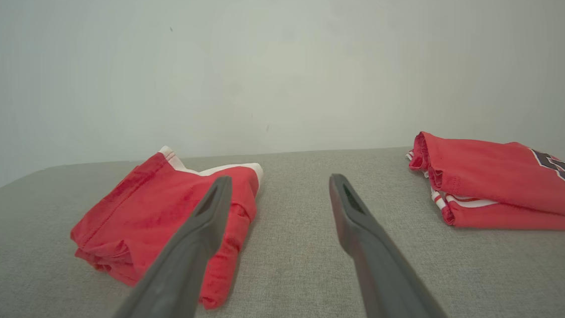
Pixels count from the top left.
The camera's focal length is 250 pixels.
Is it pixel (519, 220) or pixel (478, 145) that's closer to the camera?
pixel (519, 220)

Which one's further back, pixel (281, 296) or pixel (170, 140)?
pixel (170, 140)

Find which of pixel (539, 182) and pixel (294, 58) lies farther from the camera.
pixel (294, 58)

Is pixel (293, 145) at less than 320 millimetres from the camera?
No

